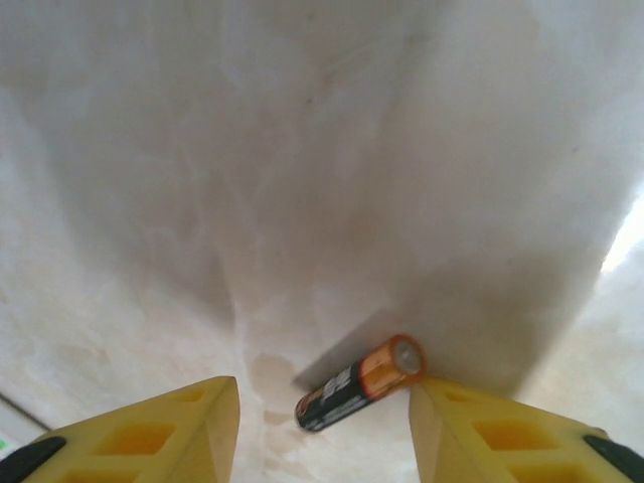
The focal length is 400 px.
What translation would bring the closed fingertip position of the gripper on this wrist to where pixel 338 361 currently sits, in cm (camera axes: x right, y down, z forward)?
(0.4, -0.6, 0.7)

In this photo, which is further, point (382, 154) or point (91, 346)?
point (91, 346)

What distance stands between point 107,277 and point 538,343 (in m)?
0.112

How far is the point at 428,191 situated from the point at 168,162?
52 mm

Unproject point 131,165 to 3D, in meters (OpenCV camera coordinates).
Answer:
(-0.041, -0.017, 0.085)

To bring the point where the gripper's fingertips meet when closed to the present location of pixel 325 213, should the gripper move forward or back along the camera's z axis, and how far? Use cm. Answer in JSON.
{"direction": "back", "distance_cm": 1.8}

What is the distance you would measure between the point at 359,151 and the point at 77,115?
0.200 ft

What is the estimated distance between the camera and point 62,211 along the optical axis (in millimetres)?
104

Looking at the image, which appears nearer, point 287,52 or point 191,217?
point 287,52

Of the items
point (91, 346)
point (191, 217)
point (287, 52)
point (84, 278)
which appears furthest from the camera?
point (91, 346)

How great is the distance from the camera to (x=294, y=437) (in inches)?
5.25

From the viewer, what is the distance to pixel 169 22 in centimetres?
6.4

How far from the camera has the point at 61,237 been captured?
11.1 cm

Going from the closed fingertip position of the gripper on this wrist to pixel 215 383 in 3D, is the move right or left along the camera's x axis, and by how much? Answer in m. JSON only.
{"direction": "left", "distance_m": 0.023}

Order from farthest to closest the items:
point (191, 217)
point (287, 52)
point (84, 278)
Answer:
point (84, 278) → point (191, 217) → point (287, 52)

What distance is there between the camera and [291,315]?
0.096m

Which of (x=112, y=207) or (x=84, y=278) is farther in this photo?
(x=84, y=278)

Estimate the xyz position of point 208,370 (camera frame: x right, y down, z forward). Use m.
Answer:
(-0.036, 0.040, 0.126)

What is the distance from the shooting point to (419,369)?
85 millimetres

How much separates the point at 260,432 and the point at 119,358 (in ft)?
0.191

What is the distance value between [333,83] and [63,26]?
0.169 feet

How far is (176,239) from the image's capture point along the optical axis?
0.310 feet

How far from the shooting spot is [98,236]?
0.344ft

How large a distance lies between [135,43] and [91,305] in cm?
9.2

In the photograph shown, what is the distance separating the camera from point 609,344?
0.071m

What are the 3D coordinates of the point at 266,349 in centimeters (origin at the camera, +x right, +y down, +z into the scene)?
(-1.5, 2.8, 10.9)

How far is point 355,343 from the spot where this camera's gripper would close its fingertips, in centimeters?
1.4
